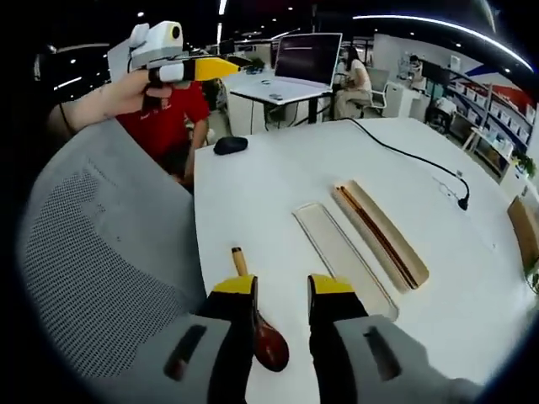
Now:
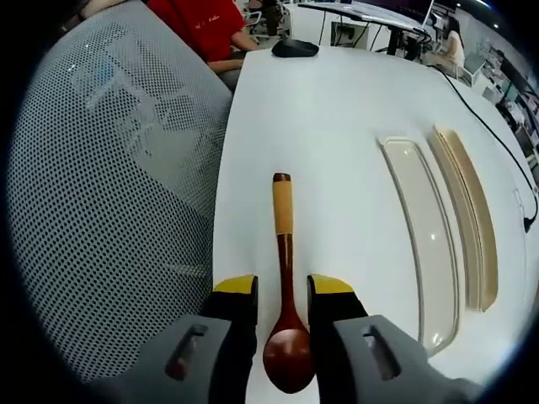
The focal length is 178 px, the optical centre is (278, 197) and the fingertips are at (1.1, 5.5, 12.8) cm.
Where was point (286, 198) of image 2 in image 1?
[240, 261]
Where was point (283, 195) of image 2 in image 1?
[238, 260]
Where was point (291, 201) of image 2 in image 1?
[243, 262]
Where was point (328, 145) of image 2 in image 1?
[260, 223]
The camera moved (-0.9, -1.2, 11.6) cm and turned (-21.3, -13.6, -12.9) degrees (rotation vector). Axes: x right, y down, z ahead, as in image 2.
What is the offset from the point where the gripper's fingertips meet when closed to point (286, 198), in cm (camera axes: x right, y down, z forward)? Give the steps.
In image 1: (240, 261)
Lens distortion: too large to triangulate
Estimated depth ≈ 14.1 cm
Right of the camera = (x - centre x) · depth / focal length = (286 - 278) · 14.1 / 178 = 0.6 cm
Down from the camera = (y - centre y) · depth / focal length = (198 - 197) · 14.1 / 178 = 0.1 cm
From the fingertips = (right, down, depth) - fingertips = (0.6, 0.1, 14.1) - (1.1, 5.5, 12.8) = (-0.5, -5.4, 1.3) cm
Would the fingertips close on that exact spot? no
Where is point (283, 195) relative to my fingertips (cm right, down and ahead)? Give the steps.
In image 1: (238, 260)
Lens distortion: too large to triangulate
Estimated depth ≈ 14.1 cm
Right of the camera = (x - centre x) · depth / focal length = (283 - 278) · 14.1 / 178 = 0.4 cm
Down from the camera = (y - centre y) · depth / focal length = (195 - 197) · 14.1 / 178 = -0.2 cm
From the fingertips = (right, down, depth) - fingertips = (0.4, -0.2, 14.1) - (1.1, 5.5, 12.8) = (-0.7, -5.7, 1.3) cm
Would the fingertips close on that exact spot? no
